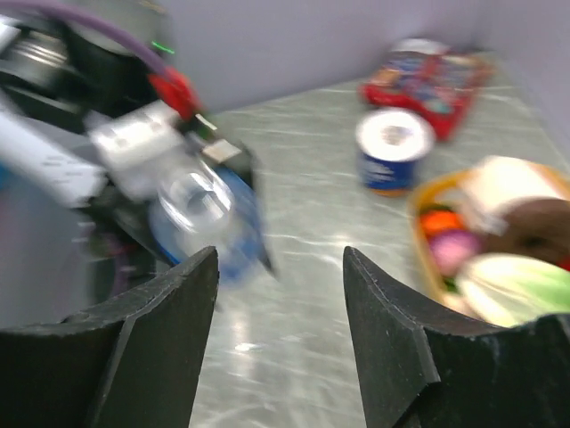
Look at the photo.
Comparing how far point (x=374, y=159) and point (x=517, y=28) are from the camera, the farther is point (x=517, y=28).
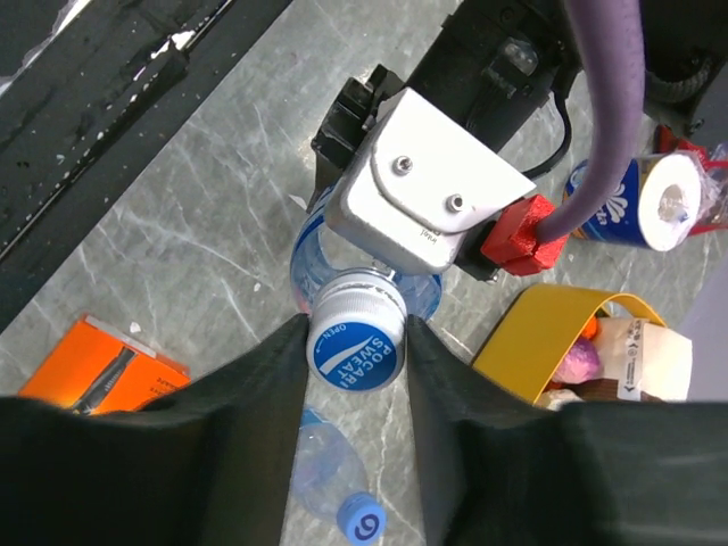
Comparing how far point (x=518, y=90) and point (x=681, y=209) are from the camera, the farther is point (x=681, y=209).
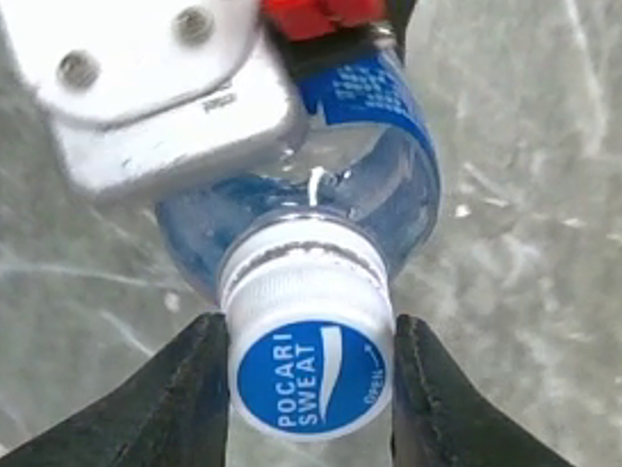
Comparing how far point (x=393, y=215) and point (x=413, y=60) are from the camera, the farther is point (x=413, y=60).
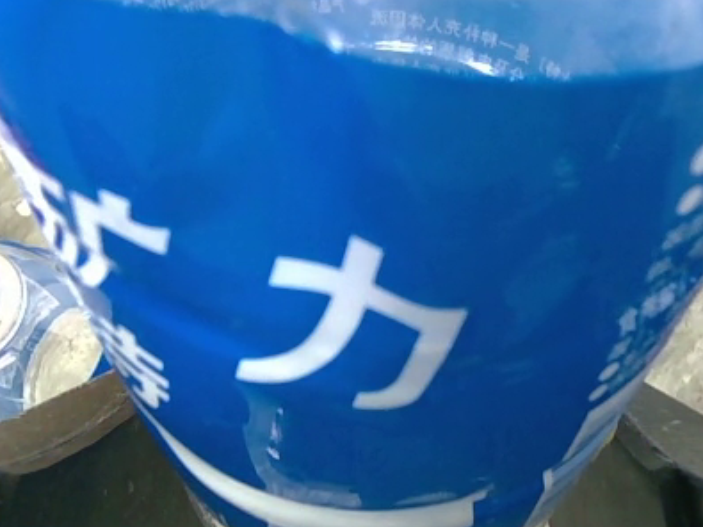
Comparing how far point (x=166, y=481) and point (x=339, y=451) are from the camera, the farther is point (x=166, y=481).
